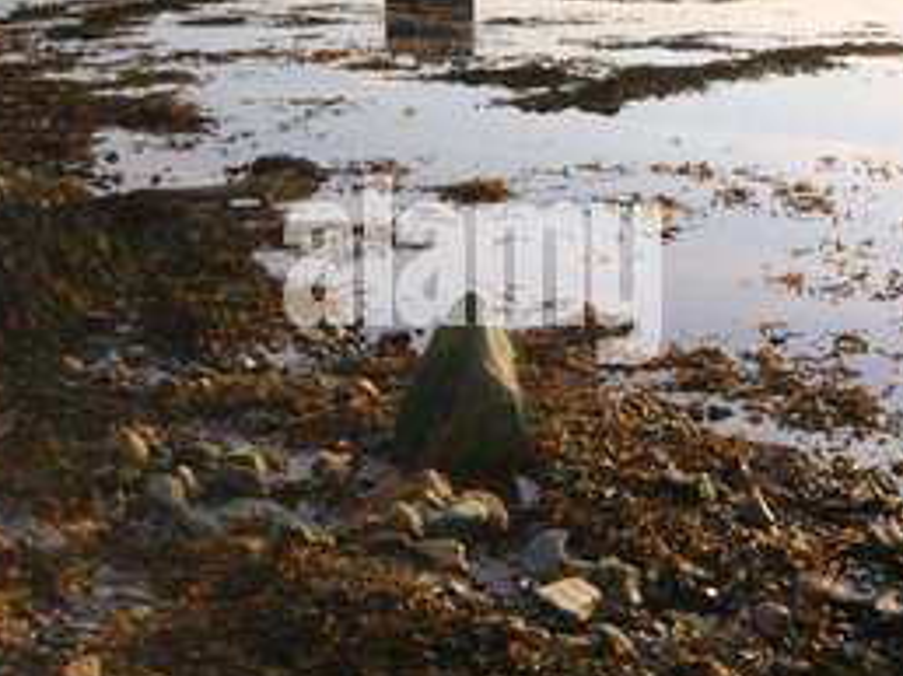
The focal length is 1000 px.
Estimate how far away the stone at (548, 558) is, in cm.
480.5
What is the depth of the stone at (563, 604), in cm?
436.7
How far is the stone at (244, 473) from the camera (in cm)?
533.2
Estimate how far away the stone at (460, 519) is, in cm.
496.5
